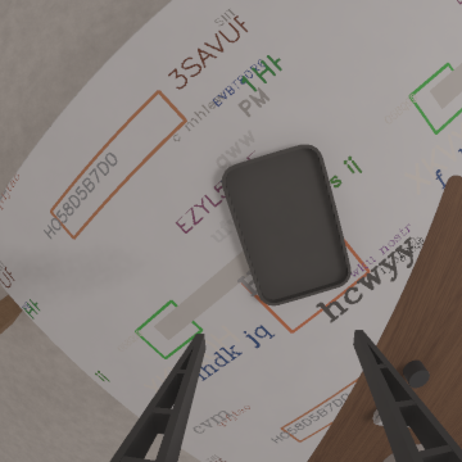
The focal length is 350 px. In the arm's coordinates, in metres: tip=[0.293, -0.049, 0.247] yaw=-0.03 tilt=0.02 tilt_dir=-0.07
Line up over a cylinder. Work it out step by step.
Cylinder: pixel (416, 374)
Going straight down, the gripper lands at: (267, 234)
Gap right in the picture: about 0.168 m
Gap up in the picture: about -0.165 m
Picture right, in the arm's axes = (cos(yaw), sin(yaw)) = (cos(-0.03), sin(-0.03)) = (1.000, -0.030)
Picture up, in the arm's axes = (-sin(yaw), cos(yaw)) = (0.030, 1.000)
Move = gap right * picture right + gap up * picture up = 0.168 * (1.000, -0.030) + (-0.165) * (0.030, 1.000) = (0.163, -0.170) m
Goal = tip + move = (0.293, -0.049) + (0.163, -0.170) = (0.456, -0.219) m
Length of the move = sqrt(0.163^2 + (-0.170)^2) = 0.236 m
Lined up to begin with (within 0.02 m)? 0.236 >= 0.02, so no
